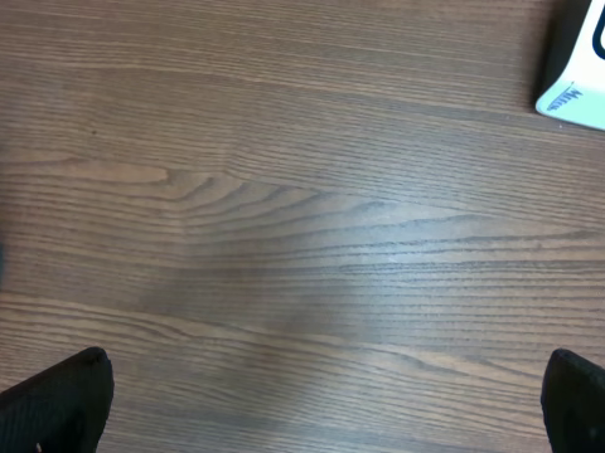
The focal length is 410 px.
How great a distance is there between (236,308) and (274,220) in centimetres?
8.1

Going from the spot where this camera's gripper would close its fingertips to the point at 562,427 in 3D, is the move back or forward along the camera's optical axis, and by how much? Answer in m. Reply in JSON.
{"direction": "back", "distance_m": 0.019}

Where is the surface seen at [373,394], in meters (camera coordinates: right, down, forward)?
(0.059, 0.140, 0.336)

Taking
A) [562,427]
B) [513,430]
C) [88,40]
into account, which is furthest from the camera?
[88,40]

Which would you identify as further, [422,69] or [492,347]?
[422,69]

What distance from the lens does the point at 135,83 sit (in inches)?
14.49

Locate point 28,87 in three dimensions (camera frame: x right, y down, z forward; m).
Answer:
(-0.242, -0.123, 0.372)

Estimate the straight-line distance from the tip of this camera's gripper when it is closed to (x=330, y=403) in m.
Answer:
0.27

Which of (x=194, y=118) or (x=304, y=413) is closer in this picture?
(x=304, y=413)

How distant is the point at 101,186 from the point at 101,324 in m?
0.12

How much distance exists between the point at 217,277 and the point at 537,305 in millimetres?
273

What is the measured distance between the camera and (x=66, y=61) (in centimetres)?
37.3

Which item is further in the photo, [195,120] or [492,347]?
[195,120]

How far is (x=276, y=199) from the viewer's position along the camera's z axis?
13.92 inches

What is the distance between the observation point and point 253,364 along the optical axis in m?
0.34

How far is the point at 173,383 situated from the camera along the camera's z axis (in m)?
0.34

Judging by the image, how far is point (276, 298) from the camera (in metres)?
0.35

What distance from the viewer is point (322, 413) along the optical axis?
33.6cm

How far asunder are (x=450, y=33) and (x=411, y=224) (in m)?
0.18

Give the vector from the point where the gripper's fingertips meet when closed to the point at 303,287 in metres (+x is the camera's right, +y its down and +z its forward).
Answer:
(-0.003, 0.017, 0.251)

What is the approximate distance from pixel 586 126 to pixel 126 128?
0.41 metres

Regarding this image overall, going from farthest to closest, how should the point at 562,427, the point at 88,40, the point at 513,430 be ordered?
the point at 88,40 → the point at 513,430 → the point at 562,427

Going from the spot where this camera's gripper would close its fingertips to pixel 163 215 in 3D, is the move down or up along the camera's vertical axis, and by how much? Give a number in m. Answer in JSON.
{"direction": "up", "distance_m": 0.043}

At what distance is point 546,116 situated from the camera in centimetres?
35.1

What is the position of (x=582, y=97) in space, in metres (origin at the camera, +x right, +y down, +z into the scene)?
(0.220, -0.102, 0.309)

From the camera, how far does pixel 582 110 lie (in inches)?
12.78

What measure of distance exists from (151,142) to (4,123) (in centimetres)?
13.2
